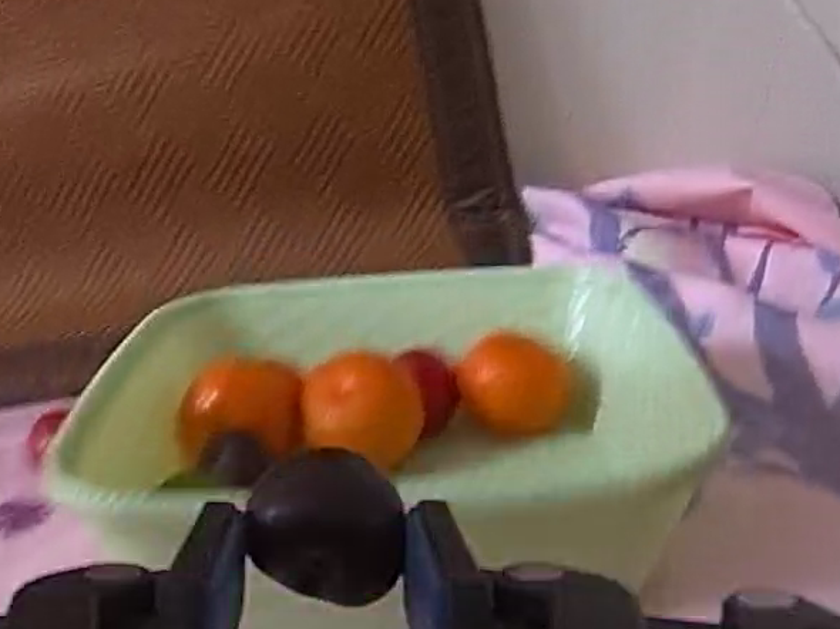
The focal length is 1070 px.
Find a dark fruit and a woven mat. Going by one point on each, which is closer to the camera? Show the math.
Dark fruit: at (326, 525), depth ≈ 13.1 cm
Woven mat: at (103, 49), depth ≈ 48.3 cm
Compare the depths: 13.1 < 48.3
Closer: dark fruit
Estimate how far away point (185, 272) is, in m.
0.511
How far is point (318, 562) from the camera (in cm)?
13.0
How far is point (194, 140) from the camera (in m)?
0.495
